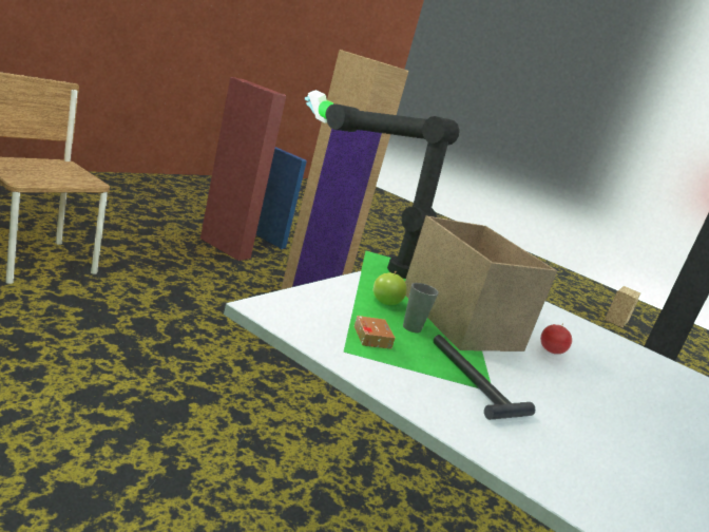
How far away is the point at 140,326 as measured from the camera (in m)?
2.615

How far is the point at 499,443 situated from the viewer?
0.989 m

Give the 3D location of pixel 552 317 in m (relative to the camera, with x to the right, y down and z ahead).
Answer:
(0.594, 0.153, 1.679)

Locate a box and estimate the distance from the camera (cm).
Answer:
[374, 333], 120.2 cm

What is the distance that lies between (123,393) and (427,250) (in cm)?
134.9

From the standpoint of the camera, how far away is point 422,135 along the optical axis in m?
1.563

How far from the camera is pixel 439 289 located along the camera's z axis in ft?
4.560

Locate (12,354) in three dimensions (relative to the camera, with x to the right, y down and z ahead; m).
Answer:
(-1.265, 0.327, 2.213)

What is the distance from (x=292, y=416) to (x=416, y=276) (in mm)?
1052

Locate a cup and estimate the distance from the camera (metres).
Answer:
(419, 306), 1.294 metres

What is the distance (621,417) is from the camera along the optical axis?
119.7cm

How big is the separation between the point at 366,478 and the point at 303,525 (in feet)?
1.099

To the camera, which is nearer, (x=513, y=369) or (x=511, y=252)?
(x=513, y=369)

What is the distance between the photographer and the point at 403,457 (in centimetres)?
220.9

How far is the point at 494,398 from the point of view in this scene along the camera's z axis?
110.0 centimetres

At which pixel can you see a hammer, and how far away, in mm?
(499, 402), 1087 mm

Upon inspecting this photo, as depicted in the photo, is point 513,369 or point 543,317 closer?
point 513,369

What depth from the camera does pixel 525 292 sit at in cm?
130.2

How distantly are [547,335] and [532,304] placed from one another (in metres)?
0.127
